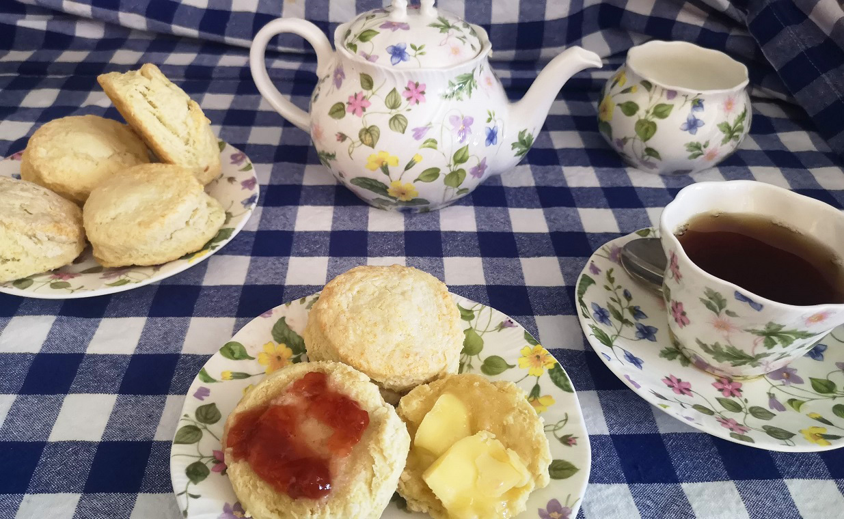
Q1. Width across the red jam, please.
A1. In reality, the red jam is 48 millimetres wide.

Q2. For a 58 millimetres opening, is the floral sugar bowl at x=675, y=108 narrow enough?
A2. nope

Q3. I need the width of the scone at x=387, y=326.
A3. The real width of the scone at x=387, y=326 is roughly 64 millimetres.

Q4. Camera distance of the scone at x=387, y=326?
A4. The scone at x=387, y=326 is at a depth of 274 millimetres.

